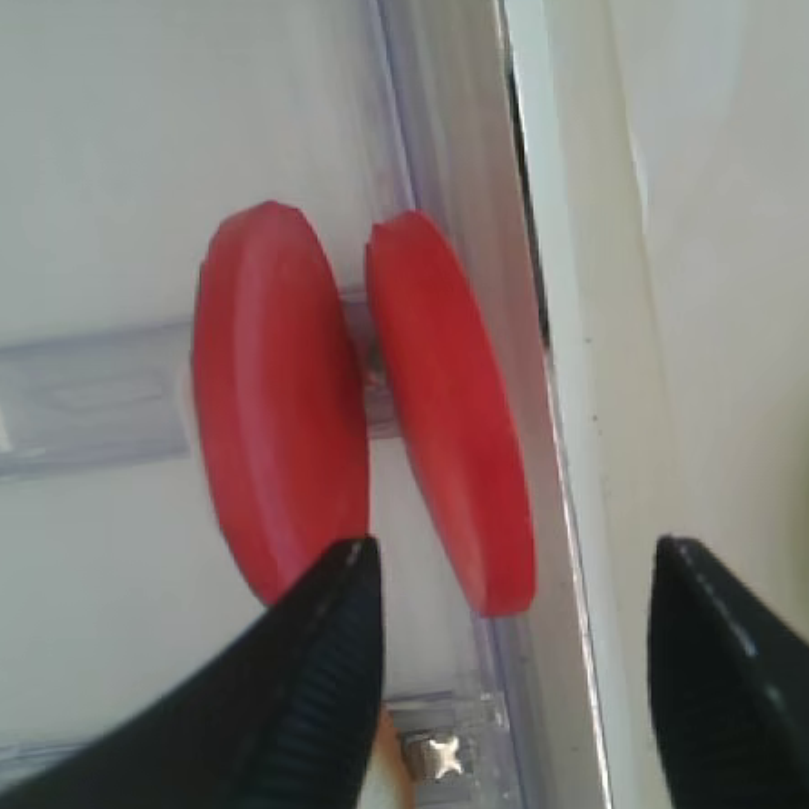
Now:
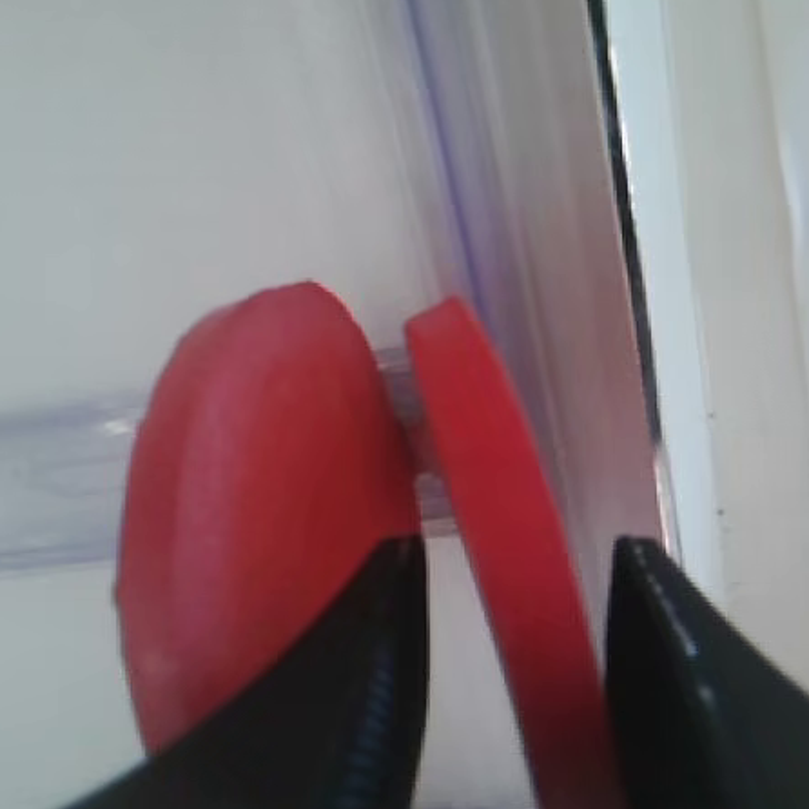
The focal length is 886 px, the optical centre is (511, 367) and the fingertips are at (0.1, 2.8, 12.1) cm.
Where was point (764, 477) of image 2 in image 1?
[626, 387]
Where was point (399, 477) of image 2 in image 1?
[353, 389]
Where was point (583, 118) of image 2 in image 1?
[494, 112]
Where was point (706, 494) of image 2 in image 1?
[583, 401]
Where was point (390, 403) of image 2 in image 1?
[346, 326]
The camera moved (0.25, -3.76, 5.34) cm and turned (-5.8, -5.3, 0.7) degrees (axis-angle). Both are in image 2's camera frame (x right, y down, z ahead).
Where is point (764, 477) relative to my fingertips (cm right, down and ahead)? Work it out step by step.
In image 1: (626, 387)
Lens distortion: small
Corrected for the turn = (626, 387) rotated by (5.8, 5.3, -0.7) degrees = (711, 295)
Parallax in y = 295 - 477 = -182 px
Pixels from centre = 295 - 367 = -72 px
Depth = (focal length * move down - pixels from centre * move ahead) / parallax = (886 * (-3.76) - (-72) * 5.34) / (-182) = (-3331.36 - (-384.48)) / (-182) = -2946.88 / (-182) = 16.2 cm
Right of the camera = (x - centre x) * depth / focal length = (764 - 511) * 16.2 / 886 = 4.6 cm
Down from the camera = (y - centre y) * depth / focal length = (477 - 367) * 16.2 / 886 = 2.0 cm
Offset = (right, down, depth) - fingertips = (4.6, 2.0, 16.2) - (0.1, 2.8, 12.1) = (4.5, -0.8, 4.1) cm
Between the fingers? no
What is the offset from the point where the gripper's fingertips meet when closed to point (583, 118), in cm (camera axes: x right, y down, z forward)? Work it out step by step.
In image 1: (494, 112)
Lens distortion: small
Corrected for the turn = (494, 112) rotated by (5.8, 5.3, -0.7) degrees = (573, 11)
Parallax in y = 11 - 118 = -107 px
Pixels from centre = 11 - 367 = -356 px
Depth = (focal length * move down - pixels from centre * move ahead) / parallax = (886 * (-3.76) - (-356) * 5.34) / (-107) = (-3331.36 - (-1901.04)) / (-107) = -1430.32 / (-107) = 13.4 cm
Right of the camera = (x - centre x) * depth / focal length = (583 - 511) * 13.4 / 886 = 1.1 cm
Down from the camera = (y - centre y) * depth / focal length = (118 - 367) * 13.4 / 886 = -3.8 cm
Offset = (right, down, depth) - fingertips = (1.1, -3.8, 13.4) - (0.1, 2.8, 12.1) = (1.0, -6.6, 1.3) cm
Between the fingers? no
